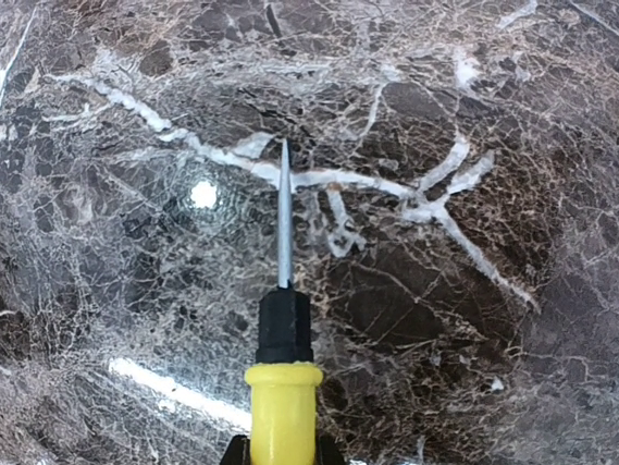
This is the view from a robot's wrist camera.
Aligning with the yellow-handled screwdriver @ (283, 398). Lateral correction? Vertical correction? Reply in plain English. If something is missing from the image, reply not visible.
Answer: Go 0.0 in to the right and 1.0 in up.
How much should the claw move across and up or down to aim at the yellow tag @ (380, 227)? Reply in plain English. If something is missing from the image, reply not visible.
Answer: not visible
